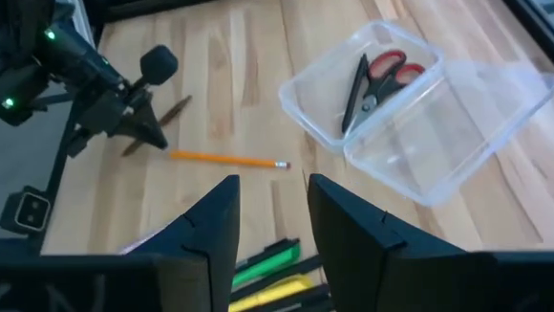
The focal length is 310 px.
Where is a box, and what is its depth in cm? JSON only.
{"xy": [428, 138], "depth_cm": 40.2}
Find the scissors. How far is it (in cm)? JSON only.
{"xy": [392, 73], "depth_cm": 45.8}
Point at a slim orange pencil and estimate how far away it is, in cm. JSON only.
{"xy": [180, 154], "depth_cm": 45.5}
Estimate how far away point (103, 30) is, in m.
0.654
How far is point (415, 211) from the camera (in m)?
0.359
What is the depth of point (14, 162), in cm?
158.2
